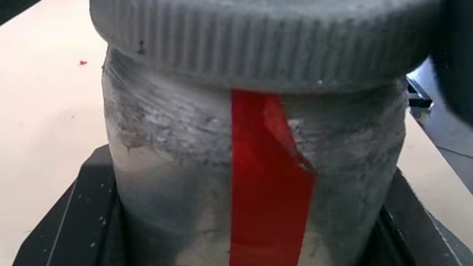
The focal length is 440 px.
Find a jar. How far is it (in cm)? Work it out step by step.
Position in the image: (253, 234)
Edge pixels: (112, 156), (397, 156)
Span in pixels = 397 - 112 = 285 px
True span ≈ 4.1 cm
Depth = focal length × true span / span in pixels = 440 × 4.1 / 285 = 6.3 cm
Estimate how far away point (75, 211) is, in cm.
6.8
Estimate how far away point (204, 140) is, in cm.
5.5
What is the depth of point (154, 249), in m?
0.07
